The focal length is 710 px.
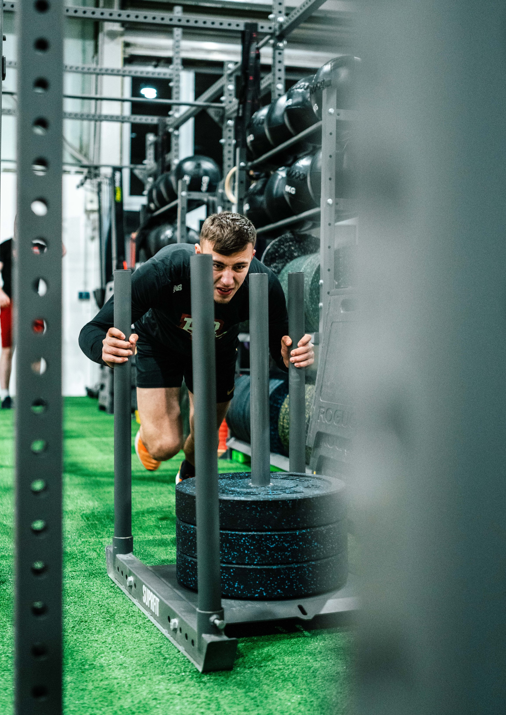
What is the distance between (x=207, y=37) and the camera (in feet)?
28.6

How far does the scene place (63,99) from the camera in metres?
0.73

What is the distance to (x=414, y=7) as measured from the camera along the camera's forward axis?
422mm

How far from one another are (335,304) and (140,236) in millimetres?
4954

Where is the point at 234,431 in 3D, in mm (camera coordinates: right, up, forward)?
(-104, -419, 4022)

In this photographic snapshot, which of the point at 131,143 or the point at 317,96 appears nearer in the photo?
the point at 317,96

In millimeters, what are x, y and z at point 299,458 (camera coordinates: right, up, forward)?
(140, -303, 2136)

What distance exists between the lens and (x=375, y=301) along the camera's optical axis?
17.6 inches

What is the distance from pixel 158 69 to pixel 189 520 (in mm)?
5428

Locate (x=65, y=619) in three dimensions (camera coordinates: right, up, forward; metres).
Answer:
(-0.45, -0.63, 1.72)

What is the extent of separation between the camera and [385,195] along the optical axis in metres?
0.44

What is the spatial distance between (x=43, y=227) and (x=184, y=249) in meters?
1.64

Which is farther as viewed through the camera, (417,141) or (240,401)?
(240,401)

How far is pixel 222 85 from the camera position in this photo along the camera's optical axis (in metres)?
5.26

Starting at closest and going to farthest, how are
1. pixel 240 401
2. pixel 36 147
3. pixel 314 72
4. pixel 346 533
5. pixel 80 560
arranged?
1. pixel 36 147
2. pixel 346 533
3. pixel 80 560
4. pixel 240 401
5. pixel 314 72

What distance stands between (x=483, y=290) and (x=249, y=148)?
13.0ft

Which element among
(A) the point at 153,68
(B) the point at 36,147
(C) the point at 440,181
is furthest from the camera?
(A) the point at 153,68

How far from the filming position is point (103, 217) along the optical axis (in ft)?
27.1

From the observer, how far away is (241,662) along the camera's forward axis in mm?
1513

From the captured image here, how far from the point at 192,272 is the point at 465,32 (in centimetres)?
101

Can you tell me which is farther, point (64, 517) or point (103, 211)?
point (103, 211)

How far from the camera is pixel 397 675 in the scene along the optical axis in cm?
44

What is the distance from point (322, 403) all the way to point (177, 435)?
0.73 metres
